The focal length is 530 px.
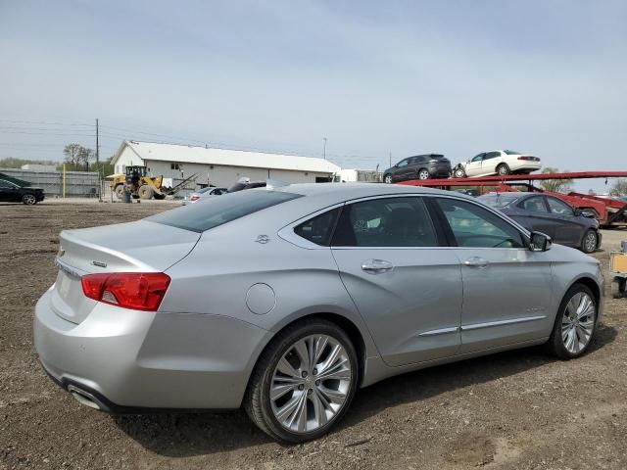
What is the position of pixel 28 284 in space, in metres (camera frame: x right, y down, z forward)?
(-3.82, 0.66, 7.08)

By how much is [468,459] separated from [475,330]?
117 cm

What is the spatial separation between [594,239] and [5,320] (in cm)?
1354

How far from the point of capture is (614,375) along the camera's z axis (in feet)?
14.5

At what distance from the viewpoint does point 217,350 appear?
2.86 m

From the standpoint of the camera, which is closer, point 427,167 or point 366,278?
point 366,278

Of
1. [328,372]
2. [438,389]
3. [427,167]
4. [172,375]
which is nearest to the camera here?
[172,375]

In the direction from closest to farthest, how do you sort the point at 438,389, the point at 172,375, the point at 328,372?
the point at 172,375 < the point at 328,372 < the point at 438,389

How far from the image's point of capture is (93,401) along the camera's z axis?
2787 mm

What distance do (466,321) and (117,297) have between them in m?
2.50

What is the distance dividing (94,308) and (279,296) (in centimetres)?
99

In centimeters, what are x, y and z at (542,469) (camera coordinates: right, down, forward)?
(129, 132, 297)

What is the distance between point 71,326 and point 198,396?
31.2 inches

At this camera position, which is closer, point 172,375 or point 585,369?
point 172,375

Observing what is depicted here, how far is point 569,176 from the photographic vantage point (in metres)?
19.8

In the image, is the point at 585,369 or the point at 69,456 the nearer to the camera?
the point at 69,456

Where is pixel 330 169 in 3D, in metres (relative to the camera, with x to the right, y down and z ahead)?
(2.48, -9.43, 76.38)

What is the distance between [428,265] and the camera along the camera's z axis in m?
3.73

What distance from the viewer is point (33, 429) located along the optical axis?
327 centimetres

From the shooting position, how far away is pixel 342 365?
332cm

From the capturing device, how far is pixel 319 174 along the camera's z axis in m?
75.5

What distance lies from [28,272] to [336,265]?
6435 mm

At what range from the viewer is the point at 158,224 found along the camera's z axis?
3.54 m
